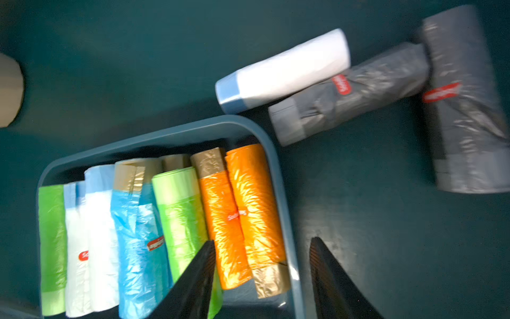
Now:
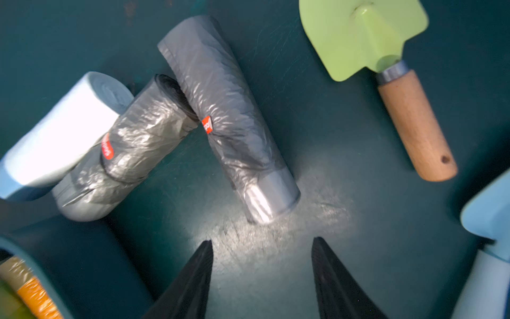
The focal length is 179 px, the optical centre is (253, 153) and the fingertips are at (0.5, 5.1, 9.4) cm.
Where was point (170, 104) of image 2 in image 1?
[425, 64]
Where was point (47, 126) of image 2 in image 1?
[286, 58]
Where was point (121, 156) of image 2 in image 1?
[354, 95]
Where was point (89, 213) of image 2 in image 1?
[292, 135]
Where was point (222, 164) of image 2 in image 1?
[453, 127]
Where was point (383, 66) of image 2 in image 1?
out of view
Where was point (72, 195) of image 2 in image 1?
[292, 114]
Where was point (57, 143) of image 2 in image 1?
[289, 73]
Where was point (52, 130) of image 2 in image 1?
[291, 62]
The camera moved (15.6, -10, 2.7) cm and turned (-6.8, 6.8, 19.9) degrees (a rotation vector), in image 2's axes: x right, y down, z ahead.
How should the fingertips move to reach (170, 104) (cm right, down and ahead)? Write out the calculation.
Same point in image 1: (425, 64)
Lens distortion: small
Without the rotation = (425, 64) rotated by (6.8, -6.8, -19.9) degrees = (359, -5)
Disparity in x = 359 - 170 = 189 px
Pixels from centre = 359 - 253 = 106 px
Depth = (focal length · move right - pixels from centre · move ahead) / disparity = (179 · 15.6 - 106 · 2.7) / 189 = (2792.4 - 286.2) / 189 = 2506.2 / 189 = 13.3 cm
Right of the camera ≈ -6.1 cm
Down from the camera ≈ -3.3 cm
Offset = (right, down, depth) - fingertips = (-6.1, -3.3, 13.3) - (0.5, 5.1, 9.4) = (-6.6, -8.4, 3.9) cm
Would the fingertips close on that exact spot? no
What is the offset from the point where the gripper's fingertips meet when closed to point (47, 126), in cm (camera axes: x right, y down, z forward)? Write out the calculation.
Same point in image 1: (286, 58)
Lens distortion: small
Without the rotation = (286, 58) rotated by (6.8, -6.8, -19.9) degrees = (226, 27)
Disparity in x = 226 - 47 = 179 px
Pixels from centre = 226 - 253 = -27 px
Depth = (focal length · move right - pixels from centre · move ahead) / disparity = (179 · 15.6 - (-27) · 2.7) / 179 = (2792.4 - (-72.9)) / 179 = 2865.3 / 179 = 16.0 cm
Right of the camera ≈ -18.6 cm
Down from the camera ≈ -2.2 cm
Offset = (right, down, depth) - fingertips = (-18.6, -2.2, 16.0) - (0.5, 5.1, 9.4) = (-19.1, -7.3, 6.6) cm
Would the fingertips close on that exact spot? no
